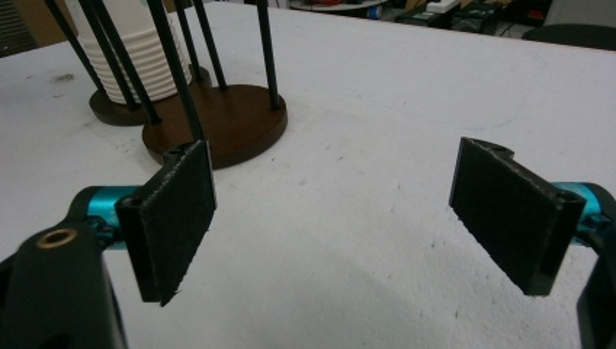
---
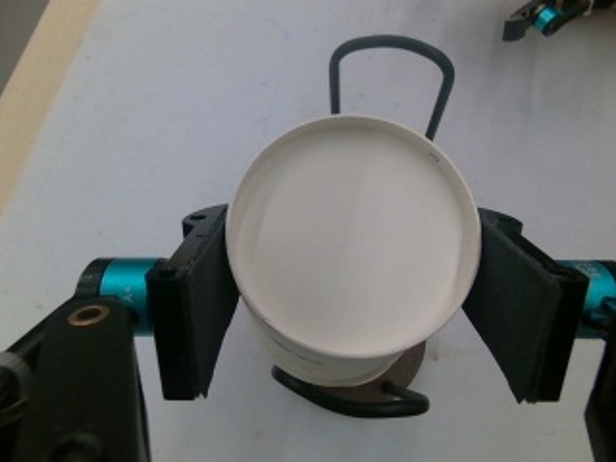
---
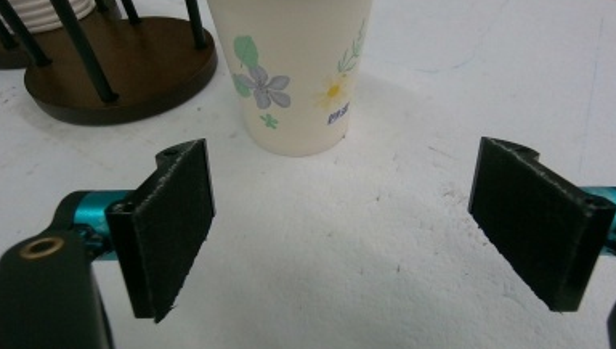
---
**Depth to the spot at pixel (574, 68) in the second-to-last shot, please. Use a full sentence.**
Looking through the camera, the spot at pixel (574, 68) in the second-to-last shot is about 36.4 cm away.

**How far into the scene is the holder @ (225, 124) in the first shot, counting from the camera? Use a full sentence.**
From the lens, the holder @ (225, 124) in the first shot is about 22.7 cm away.

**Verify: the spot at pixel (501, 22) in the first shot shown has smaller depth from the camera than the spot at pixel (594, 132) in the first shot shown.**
No.

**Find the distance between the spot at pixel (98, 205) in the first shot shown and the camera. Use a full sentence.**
The spot at pixel (98, 205) in the first shot shown appears at a camera distance of 7.4 cm.

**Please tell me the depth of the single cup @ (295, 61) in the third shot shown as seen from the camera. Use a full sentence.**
Measured from the camera, the single cup @ (295, 61) in the third shot shown is 12.6 cm away.

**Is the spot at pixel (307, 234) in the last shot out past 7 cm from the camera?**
Yes.

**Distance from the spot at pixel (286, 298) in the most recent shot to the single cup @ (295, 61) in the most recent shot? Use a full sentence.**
The estimated distance from the spot at pixel (286, 298) in the most recent shot to the single cup @ (295, 61) in the most recent shot is 8.4 cm.

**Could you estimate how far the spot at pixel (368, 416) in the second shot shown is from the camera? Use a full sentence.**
The camera sees the spot at pixel (368, 416) in the second shot shown at a depth of 27.6 cm.

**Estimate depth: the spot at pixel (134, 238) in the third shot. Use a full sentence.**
The camera is separated from the spot at pixel (134, 238) in the third shot by 6.7 cm.

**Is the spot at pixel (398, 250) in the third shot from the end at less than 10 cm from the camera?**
No.

